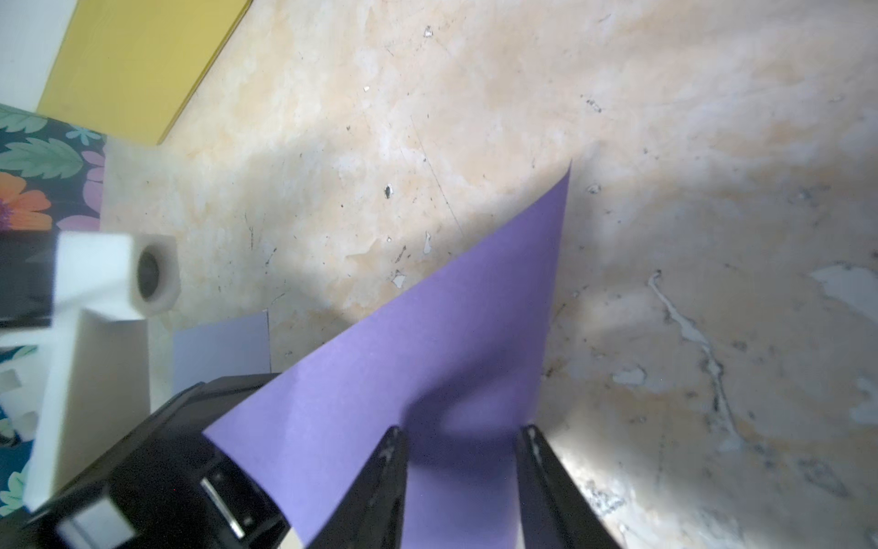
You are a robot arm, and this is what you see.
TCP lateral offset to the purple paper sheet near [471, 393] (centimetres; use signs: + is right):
+0.6
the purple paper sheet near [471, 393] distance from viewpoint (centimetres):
10.4
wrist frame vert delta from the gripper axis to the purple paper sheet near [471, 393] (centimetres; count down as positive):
-0.6
